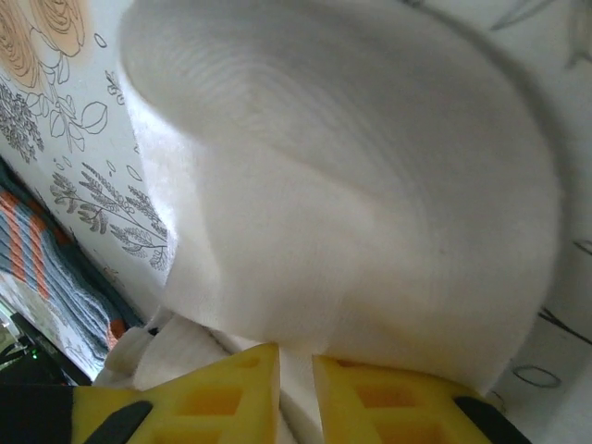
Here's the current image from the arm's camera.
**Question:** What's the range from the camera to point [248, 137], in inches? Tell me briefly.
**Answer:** Maybe 2.8in.

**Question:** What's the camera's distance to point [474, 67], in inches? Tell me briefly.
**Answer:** It's about 1.8in away.

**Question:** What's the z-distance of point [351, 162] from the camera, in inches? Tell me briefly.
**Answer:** It's about 2.4in away.

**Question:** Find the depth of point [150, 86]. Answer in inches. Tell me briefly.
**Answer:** Estimated at 3.2in.

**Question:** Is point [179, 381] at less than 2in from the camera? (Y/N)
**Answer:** N.

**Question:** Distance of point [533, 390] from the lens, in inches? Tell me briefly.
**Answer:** Roughly 2.5in.

